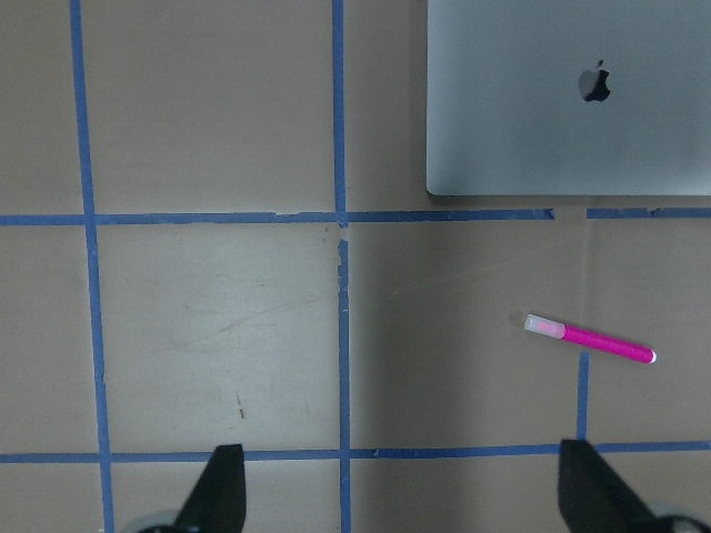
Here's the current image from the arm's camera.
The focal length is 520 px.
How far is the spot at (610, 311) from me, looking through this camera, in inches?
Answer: About 20.1 in.
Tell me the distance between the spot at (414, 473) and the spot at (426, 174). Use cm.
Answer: About 30.1 cm.
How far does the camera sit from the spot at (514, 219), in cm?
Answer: About 49.8 cm.
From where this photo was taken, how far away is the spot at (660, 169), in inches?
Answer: About 19.1 in.
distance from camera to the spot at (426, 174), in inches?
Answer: About 19.3 in.
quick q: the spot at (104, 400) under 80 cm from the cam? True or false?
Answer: True.
